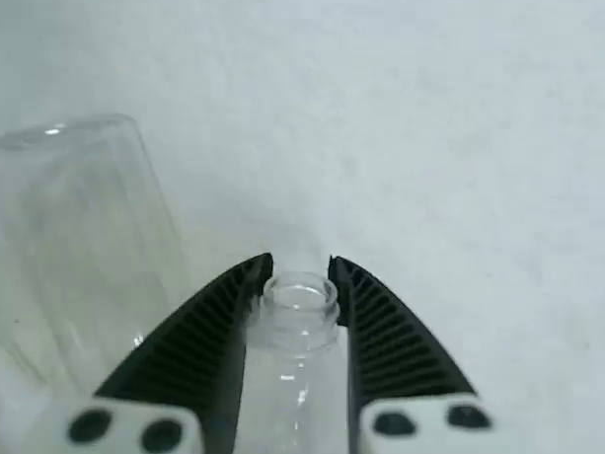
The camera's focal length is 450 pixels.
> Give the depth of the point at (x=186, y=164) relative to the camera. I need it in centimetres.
about 13.8 cm
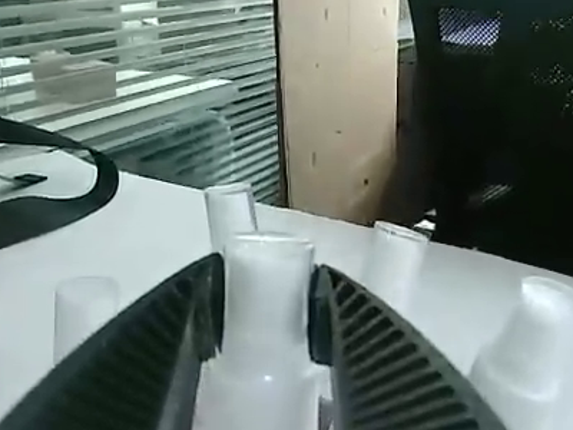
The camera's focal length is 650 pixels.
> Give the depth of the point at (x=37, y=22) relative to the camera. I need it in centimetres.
about 84.1 cm
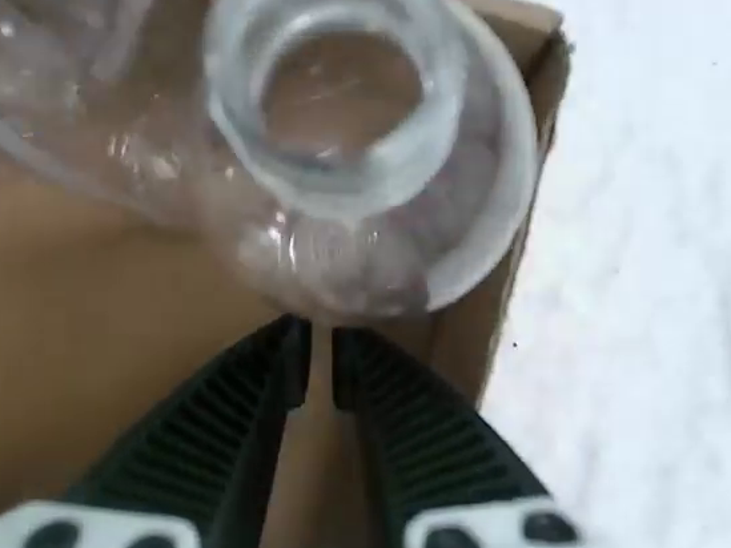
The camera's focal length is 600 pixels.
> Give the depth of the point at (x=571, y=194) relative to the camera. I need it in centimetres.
about 15.6 cm
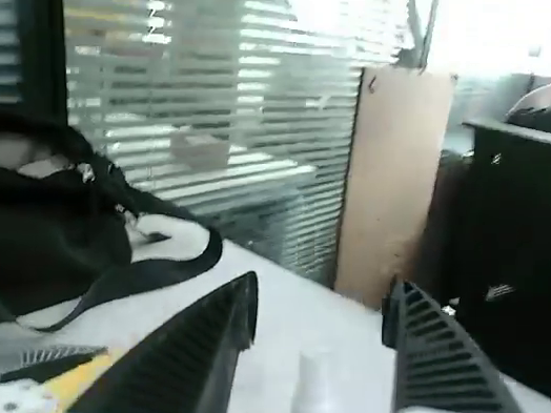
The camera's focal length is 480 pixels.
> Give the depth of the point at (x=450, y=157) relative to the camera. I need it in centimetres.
about 133.2 cm
